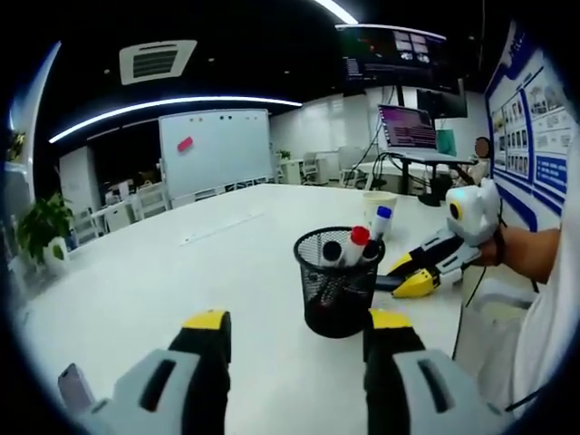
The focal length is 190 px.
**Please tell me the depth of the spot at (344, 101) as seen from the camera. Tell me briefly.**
4.33 m, roughly.

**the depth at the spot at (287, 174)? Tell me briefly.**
The camera is 4.29 m from the spot at (287, 174).

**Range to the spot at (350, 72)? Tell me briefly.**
Estimated at 0.66 m.

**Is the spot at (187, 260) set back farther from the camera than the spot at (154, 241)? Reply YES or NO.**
NO

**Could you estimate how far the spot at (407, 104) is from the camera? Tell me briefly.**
Roughly 3.15 m from the viewpoint.

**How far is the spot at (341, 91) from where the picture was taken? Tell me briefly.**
I'd estimate 4.24 m.

